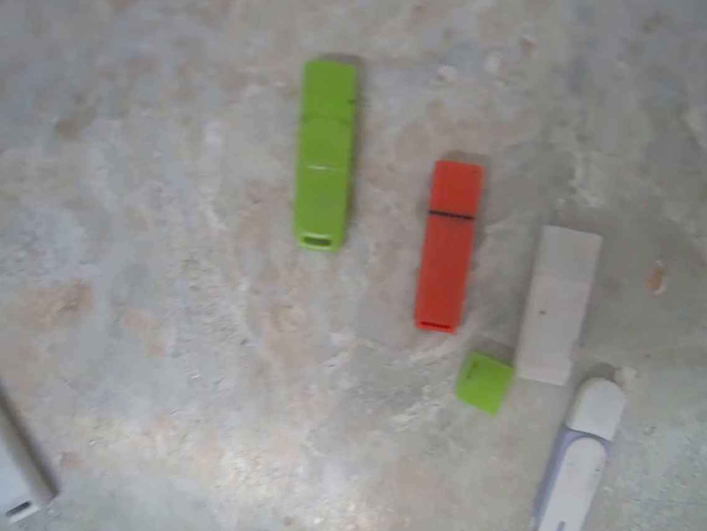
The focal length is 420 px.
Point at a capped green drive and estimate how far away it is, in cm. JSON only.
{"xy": [326, 155], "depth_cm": 14.5}
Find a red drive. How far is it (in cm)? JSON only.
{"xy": [450, 247], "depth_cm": 15.0}
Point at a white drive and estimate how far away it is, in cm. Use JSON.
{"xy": [557, 305], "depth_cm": 15.2}
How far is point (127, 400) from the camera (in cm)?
17.0
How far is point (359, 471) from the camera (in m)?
0.171
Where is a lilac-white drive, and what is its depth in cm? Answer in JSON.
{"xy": [575, 470], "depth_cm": 15.8}
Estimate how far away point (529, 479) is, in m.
0.170
